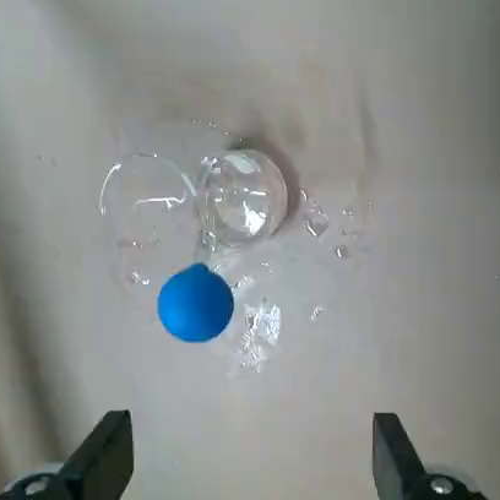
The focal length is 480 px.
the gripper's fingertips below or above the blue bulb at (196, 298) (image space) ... below
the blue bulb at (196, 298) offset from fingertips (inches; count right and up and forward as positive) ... [-1, 1, 2]
